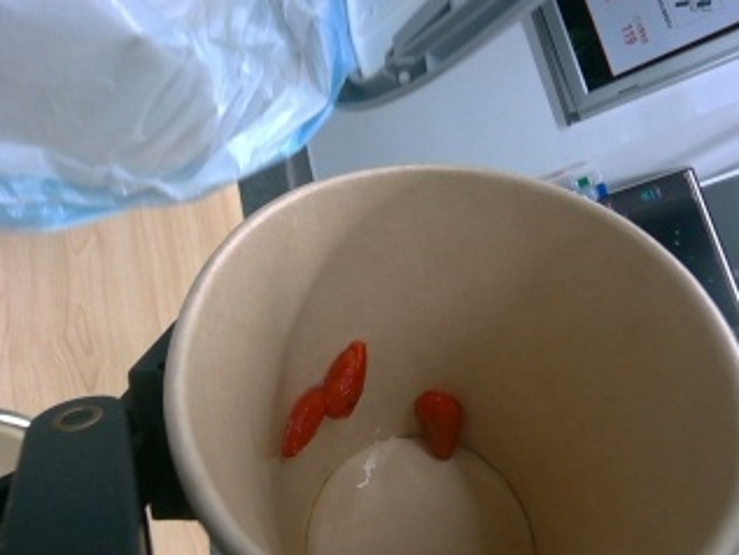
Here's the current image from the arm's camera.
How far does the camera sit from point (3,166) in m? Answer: 0.16
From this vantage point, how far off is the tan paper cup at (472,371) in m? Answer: 0.12
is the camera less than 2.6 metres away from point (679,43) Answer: Yes.
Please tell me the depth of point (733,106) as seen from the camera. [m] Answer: 1.18
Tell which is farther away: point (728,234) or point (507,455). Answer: point (728,234)
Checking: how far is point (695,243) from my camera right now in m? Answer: 1.55
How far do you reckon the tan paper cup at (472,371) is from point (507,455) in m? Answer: 0.02
